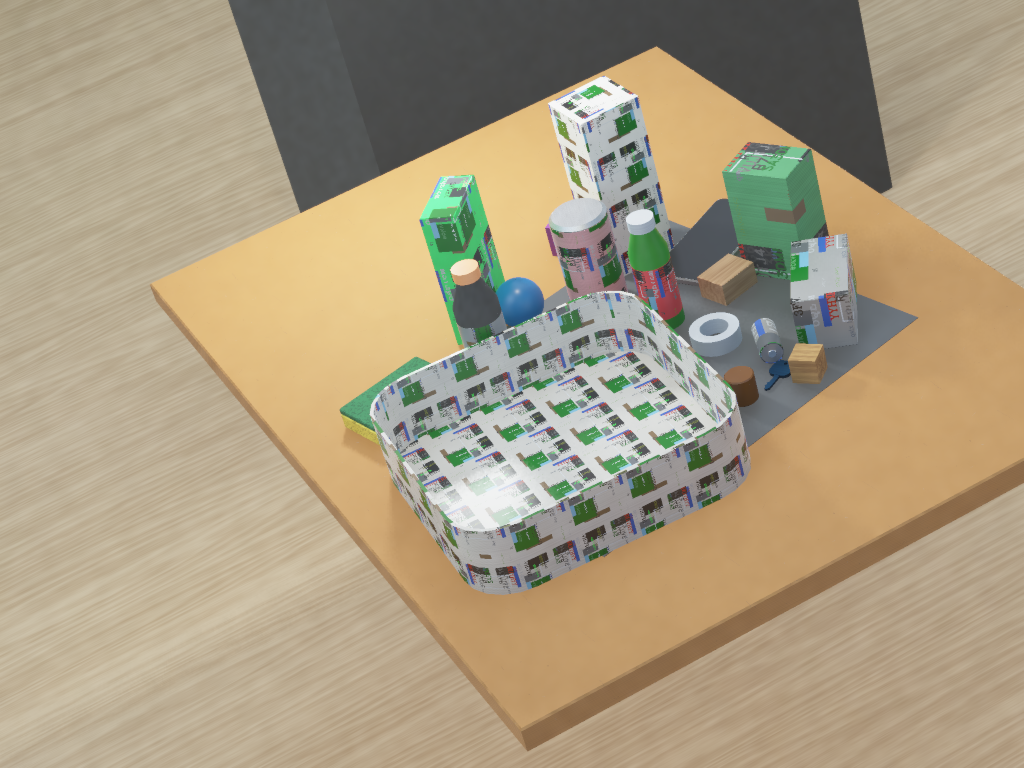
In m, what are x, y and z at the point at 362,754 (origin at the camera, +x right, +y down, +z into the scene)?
(-0.199, 0.492, 3.383)

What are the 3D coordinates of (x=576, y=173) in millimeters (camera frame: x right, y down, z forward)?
(73, -237, 2869)

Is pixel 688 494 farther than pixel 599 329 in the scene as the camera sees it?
No

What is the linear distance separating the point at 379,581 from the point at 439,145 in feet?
2.133

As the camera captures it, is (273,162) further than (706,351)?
Yes

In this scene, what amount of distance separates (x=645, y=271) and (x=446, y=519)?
42.7cm

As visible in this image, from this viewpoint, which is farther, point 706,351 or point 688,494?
point 706,351

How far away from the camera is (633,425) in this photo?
266.3 centimetres

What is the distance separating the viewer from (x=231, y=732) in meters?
3.483

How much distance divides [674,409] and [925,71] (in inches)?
77.84

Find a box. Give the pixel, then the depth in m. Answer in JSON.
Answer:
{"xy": [459, 236], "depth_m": 2.778}

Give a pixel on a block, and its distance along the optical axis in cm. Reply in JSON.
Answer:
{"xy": [727, 279], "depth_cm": 279.9}

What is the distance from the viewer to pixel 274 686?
3541mm

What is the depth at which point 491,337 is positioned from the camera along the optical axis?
2.719 meters

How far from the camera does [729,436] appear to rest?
98.82 inches

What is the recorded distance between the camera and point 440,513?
2.488 meters

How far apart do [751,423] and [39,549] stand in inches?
65.38

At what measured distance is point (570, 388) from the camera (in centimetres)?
274.6

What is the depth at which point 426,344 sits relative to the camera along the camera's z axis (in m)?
2.891
